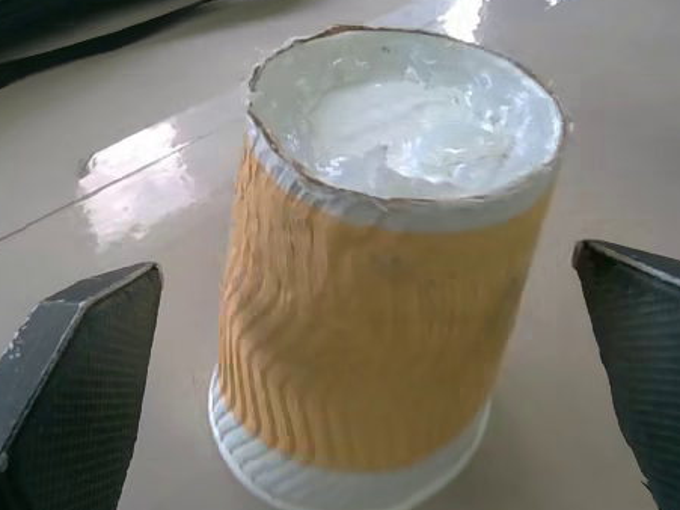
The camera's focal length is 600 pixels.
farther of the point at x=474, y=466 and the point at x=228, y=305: the point at x=474, y=466
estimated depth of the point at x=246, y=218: 9.9 centimetres
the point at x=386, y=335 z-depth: 9.6 centimetres
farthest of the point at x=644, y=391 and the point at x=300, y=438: the point at x=300, y=438
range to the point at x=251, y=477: 12.9 centimetres
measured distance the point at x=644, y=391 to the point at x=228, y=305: 7.1 centimetres
